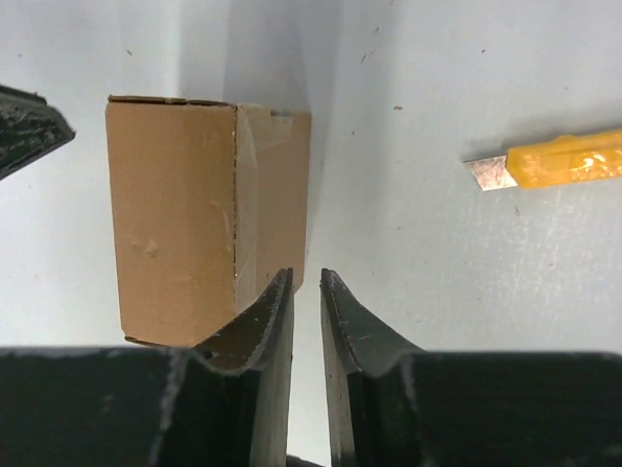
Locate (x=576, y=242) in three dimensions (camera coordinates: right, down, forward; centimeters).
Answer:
(14.2, 0.5, 21.7)

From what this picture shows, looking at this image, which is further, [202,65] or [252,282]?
[202,65]

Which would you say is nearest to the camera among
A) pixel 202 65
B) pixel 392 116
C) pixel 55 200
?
pixel 392 116

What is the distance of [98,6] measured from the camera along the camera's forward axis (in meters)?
0.273

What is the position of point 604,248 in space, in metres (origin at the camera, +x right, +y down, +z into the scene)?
(0.155, 0.008, 0.213)

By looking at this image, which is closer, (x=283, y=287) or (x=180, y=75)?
(x=283, y=287)

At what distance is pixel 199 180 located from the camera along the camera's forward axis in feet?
0.532

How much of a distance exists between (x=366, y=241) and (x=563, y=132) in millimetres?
120

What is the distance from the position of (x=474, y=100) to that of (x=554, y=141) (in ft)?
0.148

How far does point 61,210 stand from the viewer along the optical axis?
324 millimetres

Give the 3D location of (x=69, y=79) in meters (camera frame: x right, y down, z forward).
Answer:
(-0.176, -0.112, 0.293)

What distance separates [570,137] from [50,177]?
355mm

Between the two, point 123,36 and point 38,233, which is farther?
point 38,233

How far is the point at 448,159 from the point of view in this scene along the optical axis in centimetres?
22.7

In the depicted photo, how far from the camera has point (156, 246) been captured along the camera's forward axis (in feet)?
0.578

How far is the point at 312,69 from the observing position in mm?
239

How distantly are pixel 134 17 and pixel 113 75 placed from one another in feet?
0.137

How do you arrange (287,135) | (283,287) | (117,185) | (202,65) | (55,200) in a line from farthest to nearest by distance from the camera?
(55,200), (202,65), (287,135), (117,185), (283,287)

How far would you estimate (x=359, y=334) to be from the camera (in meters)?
0.086

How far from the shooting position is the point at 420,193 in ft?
0.775

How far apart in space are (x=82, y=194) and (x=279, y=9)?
20.2 centimetres

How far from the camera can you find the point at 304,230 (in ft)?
0.842

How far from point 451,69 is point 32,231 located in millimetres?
343
